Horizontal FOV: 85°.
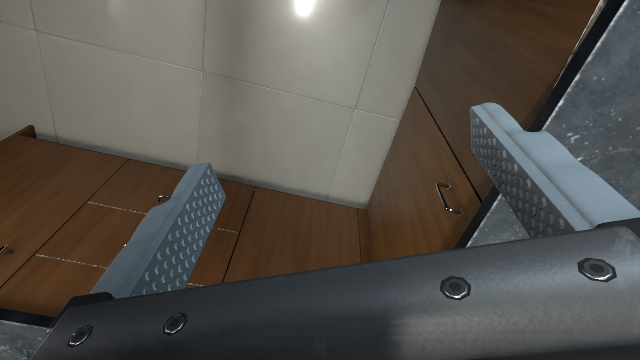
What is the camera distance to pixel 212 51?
1291 mm

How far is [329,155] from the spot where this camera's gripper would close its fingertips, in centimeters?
136.1

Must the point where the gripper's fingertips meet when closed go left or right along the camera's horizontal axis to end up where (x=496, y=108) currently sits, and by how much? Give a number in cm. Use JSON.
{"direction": "right", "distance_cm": 5.8}

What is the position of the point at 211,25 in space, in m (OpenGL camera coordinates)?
(-0.384, 0.547, -1.242)

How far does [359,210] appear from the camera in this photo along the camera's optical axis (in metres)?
1.539

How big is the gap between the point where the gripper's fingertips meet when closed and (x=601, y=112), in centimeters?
51.2

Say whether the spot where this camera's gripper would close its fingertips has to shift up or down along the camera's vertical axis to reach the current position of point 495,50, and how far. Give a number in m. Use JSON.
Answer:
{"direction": "up", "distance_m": 0.247}

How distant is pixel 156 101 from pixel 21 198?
558 millimetres

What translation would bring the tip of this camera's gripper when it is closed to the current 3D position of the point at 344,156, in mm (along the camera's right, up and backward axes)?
(98, 90, -1356)

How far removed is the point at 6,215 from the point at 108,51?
0.654 metres

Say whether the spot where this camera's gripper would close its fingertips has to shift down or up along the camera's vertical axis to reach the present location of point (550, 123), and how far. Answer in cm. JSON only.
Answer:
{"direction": "up", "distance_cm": 6.9}

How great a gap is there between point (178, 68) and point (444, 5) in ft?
3.138

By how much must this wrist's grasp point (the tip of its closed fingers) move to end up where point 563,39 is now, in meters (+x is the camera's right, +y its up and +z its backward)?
(0.343, 0.192, -0.353)

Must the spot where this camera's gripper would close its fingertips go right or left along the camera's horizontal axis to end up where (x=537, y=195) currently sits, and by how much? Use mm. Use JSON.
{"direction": "right", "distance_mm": 50}

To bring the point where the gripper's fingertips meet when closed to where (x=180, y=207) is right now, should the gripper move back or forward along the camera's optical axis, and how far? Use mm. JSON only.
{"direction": "back", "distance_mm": 24}

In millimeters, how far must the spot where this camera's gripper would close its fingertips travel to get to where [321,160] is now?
1374

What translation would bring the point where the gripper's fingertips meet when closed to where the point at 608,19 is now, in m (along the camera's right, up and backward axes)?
(0.345, 0.185, -0.276)

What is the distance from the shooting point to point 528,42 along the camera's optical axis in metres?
0.590

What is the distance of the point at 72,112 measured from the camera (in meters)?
1.448

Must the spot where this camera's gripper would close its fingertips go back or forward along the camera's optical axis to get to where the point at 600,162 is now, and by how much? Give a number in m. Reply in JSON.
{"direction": "forward", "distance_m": 0.374}
